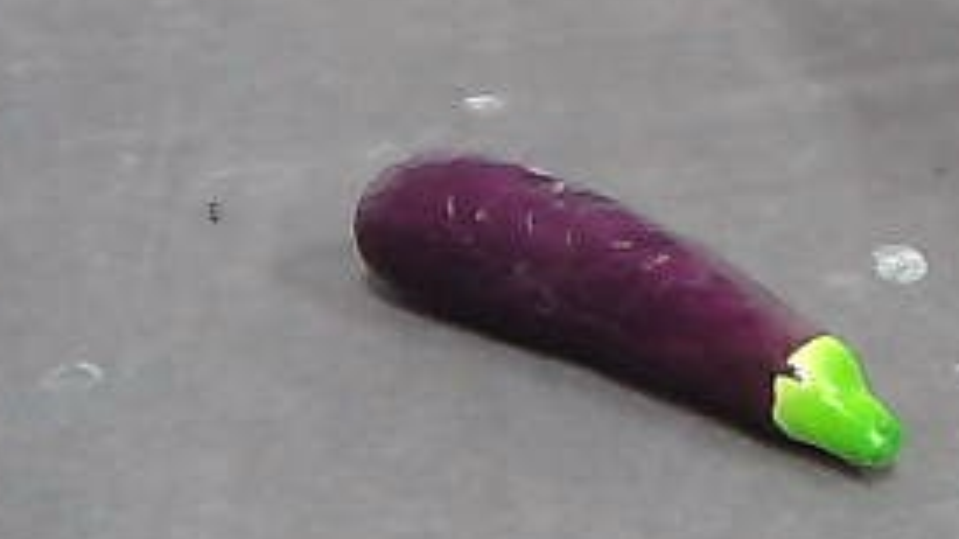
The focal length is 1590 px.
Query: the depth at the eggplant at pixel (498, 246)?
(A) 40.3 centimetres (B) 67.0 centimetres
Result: A
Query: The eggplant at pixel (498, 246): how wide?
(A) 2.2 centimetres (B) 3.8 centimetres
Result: B
